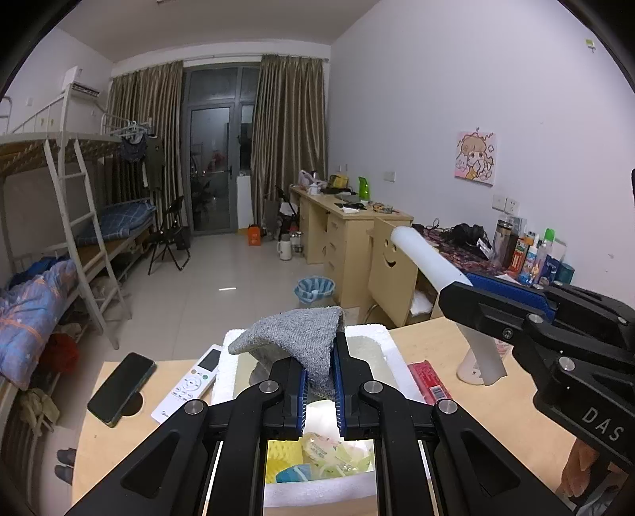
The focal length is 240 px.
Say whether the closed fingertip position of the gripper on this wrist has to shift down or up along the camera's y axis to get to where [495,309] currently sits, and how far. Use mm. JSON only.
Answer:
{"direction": "up", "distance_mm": 21}

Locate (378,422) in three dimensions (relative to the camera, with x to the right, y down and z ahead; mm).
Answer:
(18, 45, 65)

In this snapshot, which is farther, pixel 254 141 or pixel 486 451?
pixel 254 141

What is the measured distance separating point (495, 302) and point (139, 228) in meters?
3.156

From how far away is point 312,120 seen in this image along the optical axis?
297.8 cm

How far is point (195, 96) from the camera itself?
2.457m

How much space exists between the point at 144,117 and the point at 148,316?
2761mm

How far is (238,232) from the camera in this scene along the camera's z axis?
3.499 meters

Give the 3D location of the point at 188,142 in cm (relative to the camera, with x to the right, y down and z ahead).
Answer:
(-185.0, -189.8, 273.2)

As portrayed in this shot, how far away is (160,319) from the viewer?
5.158 ft

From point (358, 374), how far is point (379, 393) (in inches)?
0.54

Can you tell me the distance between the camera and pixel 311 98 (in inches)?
111.06

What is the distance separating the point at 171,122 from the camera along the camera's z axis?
2378mm

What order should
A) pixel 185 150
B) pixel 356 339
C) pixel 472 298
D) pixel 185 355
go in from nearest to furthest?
pixel 472 298, pixel 356 339, pixel 185 355, pixel 185 150

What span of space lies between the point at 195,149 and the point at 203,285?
2179 mm

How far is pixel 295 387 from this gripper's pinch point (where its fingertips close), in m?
0.051

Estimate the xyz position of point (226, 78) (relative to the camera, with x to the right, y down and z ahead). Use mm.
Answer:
(-1330, -2857, 2471)

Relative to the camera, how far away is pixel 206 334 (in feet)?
4.929

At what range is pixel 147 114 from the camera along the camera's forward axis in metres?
2.155

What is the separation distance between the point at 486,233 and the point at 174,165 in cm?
355.9

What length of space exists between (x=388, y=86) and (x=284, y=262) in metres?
2.093

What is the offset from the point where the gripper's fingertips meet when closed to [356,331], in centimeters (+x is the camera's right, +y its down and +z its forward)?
(4.1, 2.4, 12.6)

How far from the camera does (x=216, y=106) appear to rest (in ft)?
8.680

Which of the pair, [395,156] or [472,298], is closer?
[472,298]

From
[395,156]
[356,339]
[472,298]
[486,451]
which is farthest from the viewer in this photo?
[395,156]

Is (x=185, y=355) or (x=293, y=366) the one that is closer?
(x=293, y=366)

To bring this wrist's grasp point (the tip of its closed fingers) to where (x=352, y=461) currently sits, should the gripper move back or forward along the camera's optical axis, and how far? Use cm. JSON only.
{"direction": "forward", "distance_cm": 7.5}
